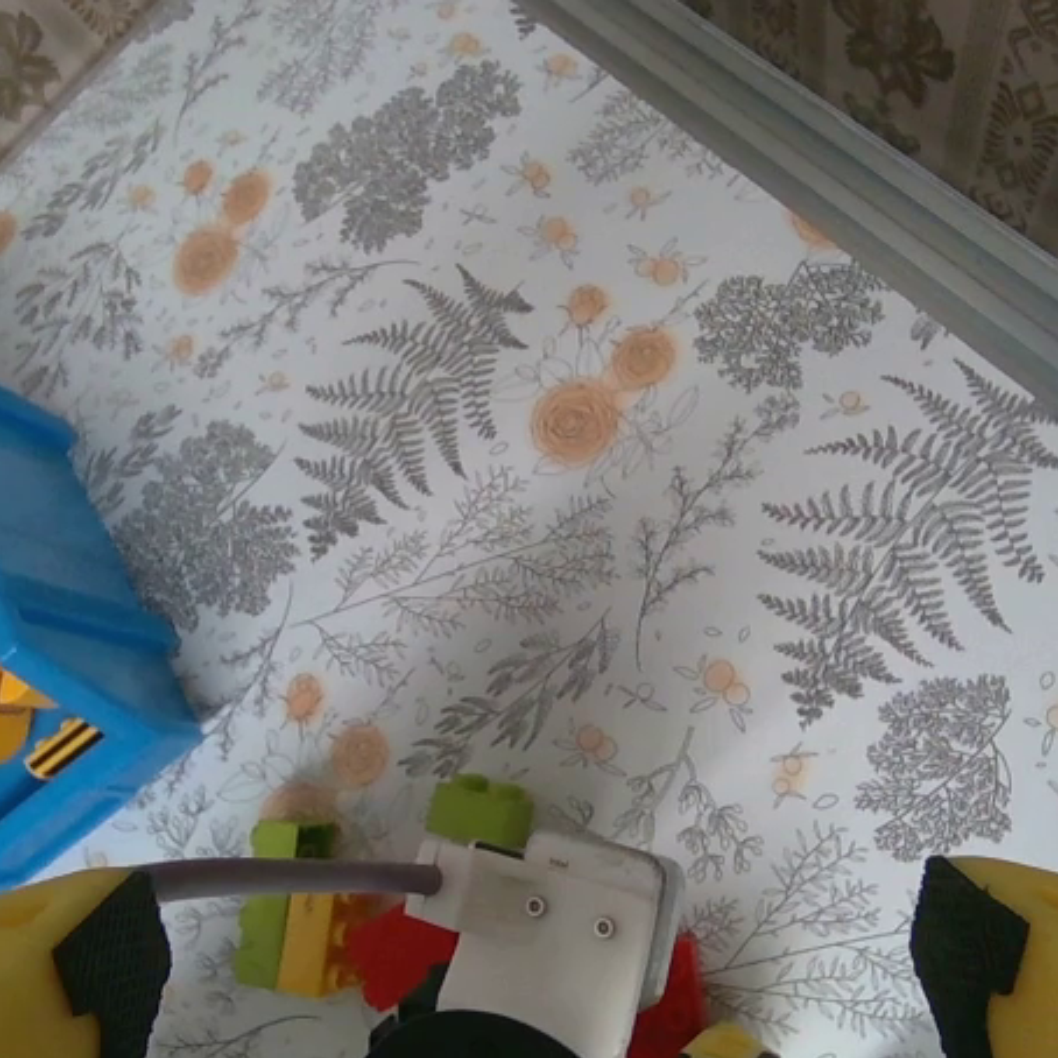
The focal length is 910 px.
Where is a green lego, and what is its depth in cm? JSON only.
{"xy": [478, 809], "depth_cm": 34.6}
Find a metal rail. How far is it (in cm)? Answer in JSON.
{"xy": [940, 236], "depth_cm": 38.2}
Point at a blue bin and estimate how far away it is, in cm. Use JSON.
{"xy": [5, 467], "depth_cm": 41.7}
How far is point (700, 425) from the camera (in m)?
0.389
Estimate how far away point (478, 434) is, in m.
0.419
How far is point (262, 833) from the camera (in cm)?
37.2
